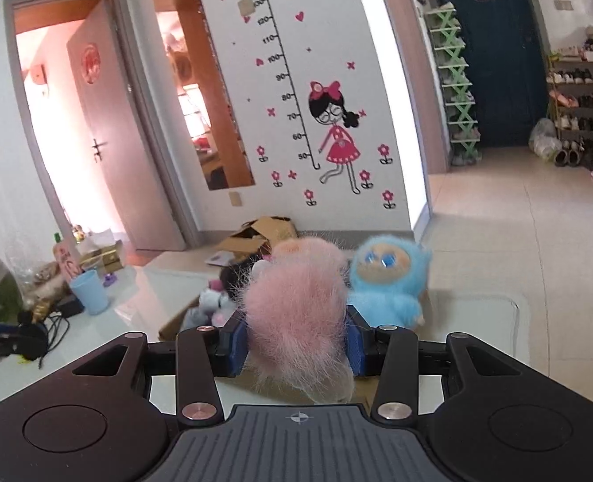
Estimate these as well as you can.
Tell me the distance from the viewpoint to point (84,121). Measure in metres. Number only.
2.336
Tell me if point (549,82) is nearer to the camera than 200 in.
yes
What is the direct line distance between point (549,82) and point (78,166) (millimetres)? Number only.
4256
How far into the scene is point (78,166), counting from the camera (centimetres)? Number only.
272.6
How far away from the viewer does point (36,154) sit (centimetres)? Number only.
128.6
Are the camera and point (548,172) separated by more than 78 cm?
yes
